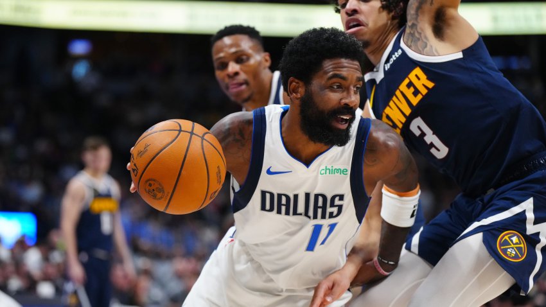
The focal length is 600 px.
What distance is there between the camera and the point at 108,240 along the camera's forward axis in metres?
7.23

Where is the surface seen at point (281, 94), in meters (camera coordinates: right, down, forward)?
(0.07, -0.46, 4.72)

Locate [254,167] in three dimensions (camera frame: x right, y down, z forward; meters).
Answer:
(-0.09, 0.07, 2.99)

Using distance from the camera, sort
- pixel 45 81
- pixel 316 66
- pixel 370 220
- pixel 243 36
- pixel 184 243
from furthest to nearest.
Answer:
pixel 45 81
pixel 184 243
pixel 243 36
pixel 370 220
pixel 316 66

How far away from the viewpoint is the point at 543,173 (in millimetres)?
2992

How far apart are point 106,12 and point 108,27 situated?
0.99 ft

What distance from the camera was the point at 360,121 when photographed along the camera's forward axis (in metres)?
3.04

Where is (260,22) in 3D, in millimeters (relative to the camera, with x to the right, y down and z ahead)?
(-255, -2659, 12219)

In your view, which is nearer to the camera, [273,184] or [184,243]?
[273,184]

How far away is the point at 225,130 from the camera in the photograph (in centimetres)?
297

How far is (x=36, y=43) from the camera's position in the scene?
17547mm

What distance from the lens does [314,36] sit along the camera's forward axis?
3025 millimetres

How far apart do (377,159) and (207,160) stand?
0.88 metres

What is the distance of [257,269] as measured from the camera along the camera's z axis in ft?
10.8

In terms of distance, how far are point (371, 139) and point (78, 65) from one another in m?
16.5

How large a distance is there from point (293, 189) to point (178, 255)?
8330 millimetres

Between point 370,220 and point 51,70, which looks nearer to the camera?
point 370,220

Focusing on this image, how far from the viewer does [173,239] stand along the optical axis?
12.1m

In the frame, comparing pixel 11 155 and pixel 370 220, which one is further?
pixel 11 155

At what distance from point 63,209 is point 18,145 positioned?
8431mm

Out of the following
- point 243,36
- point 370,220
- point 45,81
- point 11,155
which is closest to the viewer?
point 370,220

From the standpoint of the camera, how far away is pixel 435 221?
11.7ft

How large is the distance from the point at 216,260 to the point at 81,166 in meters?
11.7
